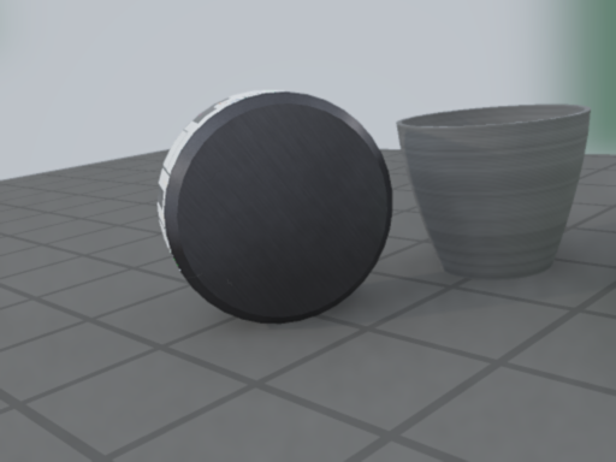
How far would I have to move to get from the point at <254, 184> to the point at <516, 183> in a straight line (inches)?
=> 4
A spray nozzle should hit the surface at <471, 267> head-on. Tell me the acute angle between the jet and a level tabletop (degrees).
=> 19
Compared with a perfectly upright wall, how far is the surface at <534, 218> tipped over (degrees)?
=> 16
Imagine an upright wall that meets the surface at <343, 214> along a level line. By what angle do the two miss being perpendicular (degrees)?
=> 90
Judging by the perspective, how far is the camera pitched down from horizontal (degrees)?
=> 13
